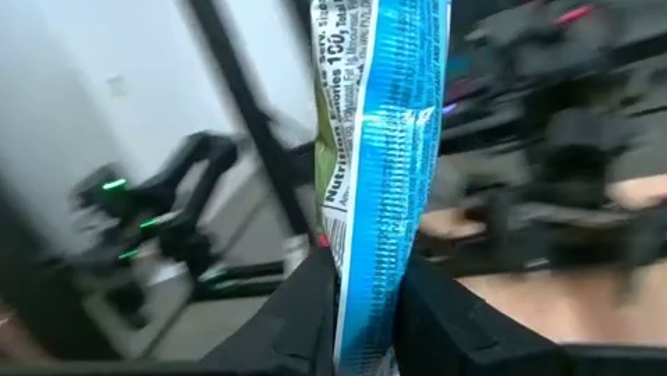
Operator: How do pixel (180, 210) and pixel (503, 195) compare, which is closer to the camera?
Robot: That would be pixel (503, 195).
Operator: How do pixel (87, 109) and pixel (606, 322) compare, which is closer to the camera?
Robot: That would be pixel (606, 322).
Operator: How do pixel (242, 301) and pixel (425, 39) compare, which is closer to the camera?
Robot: That would be pixel (425, 39).
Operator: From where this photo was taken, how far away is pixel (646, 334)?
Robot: Its depth is about 19.9 inches.
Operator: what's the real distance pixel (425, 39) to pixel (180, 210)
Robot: They're about 31.3 inches apart.
